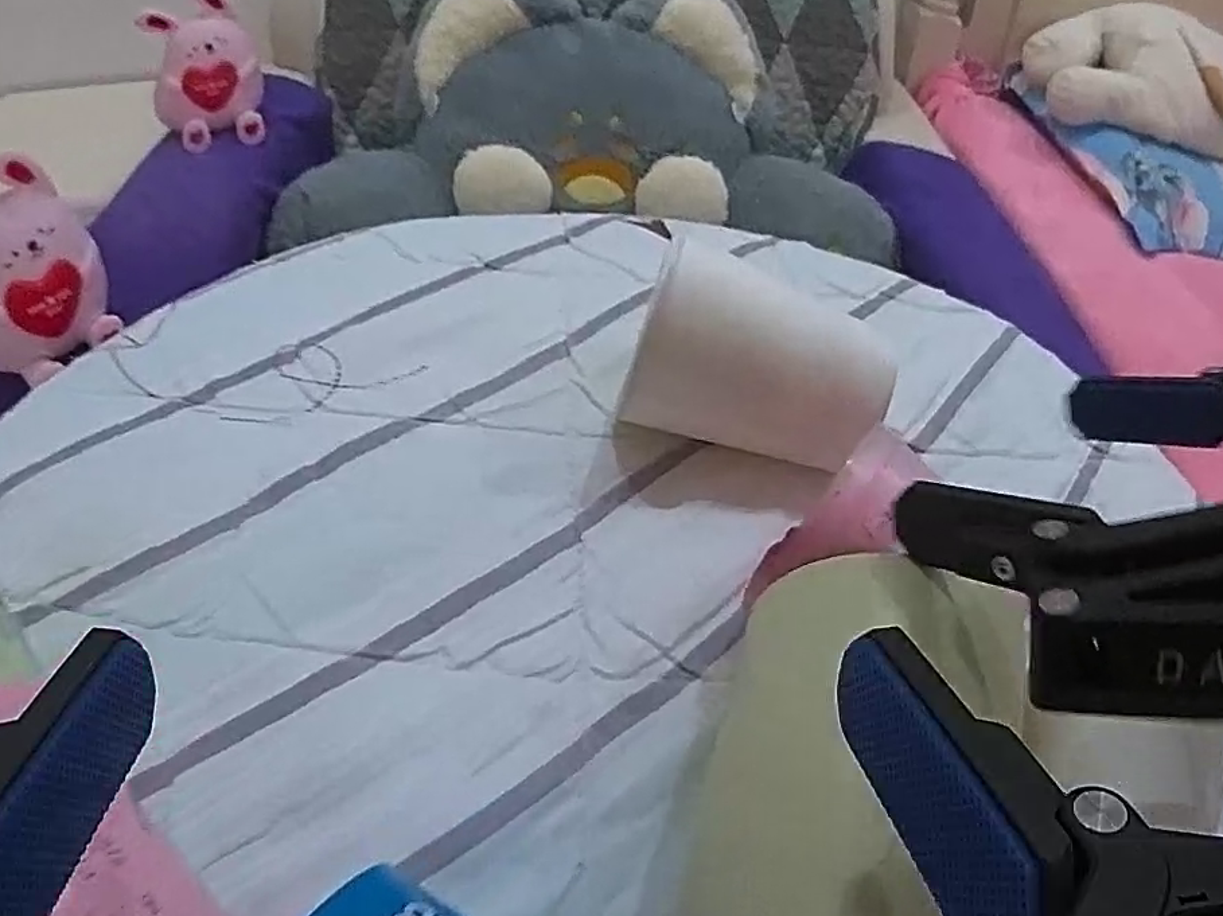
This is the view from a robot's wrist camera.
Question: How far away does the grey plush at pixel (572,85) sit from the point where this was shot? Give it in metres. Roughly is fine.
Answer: approx. 0.77 metres

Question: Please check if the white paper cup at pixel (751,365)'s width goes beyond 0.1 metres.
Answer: no

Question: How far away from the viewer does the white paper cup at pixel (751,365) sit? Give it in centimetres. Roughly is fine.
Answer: approx. 25 centimetres

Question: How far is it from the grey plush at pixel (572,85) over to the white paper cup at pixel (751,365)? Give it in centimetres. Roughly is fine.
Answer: approx. 60 centimetres

